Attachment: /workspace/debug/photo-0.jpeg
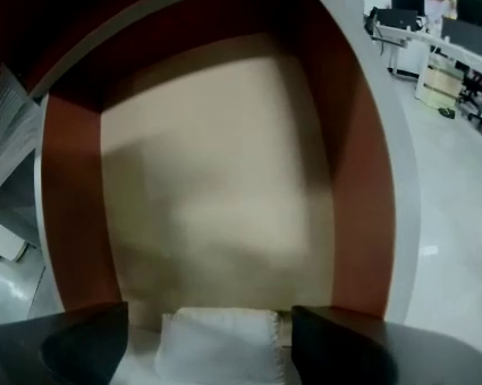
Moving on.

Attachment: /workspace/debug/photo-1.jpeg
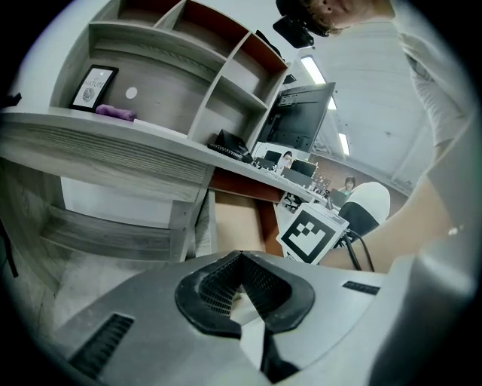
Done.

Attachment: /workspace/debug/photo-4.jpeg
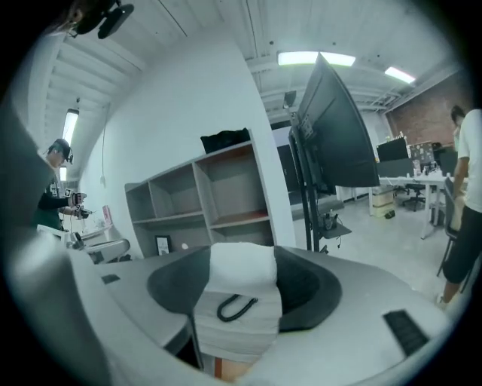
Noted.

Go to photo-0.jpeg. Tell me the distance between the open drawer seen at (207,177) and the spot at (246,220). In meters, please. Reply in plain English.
A straight line from the open drawer seen at (207,177) to the spot at (246,220) would be 0.041 metres long.
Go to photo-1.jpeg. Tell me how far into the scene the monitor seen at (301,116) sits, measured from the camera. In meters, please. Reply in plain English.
The monitor seen at (301,116) appears at a camera distance of 0.794 metres.
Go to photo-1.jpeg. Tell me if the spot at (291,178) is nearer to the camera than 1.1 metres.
no
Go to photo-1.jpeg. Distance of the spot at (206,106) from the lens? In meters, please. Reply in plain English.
Seen from the camera, the spot at (206,106) lies at a depth of 0.430 metres.
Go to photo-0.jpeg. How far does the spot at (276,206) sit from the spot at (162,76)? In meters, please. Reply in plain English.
The spot at (276,206) lies at a distance from the spot at (162,76) of about 0.143 metres.
